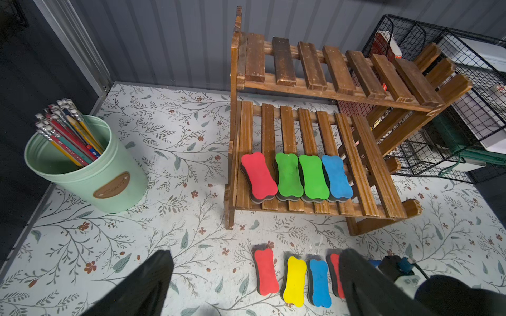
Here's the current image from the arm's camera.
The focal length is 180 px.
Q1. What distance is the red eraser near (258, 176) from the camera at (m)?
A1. 0.260 meters

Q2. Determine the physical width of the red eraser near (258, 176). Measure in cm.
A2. 3.6 centimeters

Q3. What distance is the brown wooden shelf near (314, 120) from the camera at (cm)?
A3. 37.4 centimeters

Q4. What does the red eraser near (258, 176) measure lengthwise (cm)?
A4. 7.0 centimeters

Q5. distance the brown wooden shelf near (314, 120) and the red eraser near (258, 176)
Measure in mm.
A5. 194 millimeters

